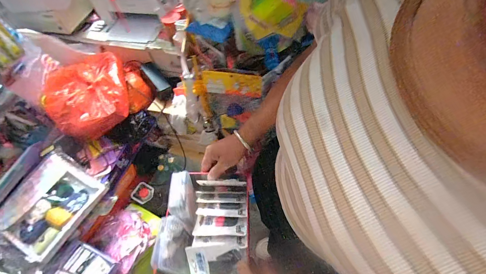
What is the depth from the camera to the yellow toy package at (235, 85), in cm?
59.7
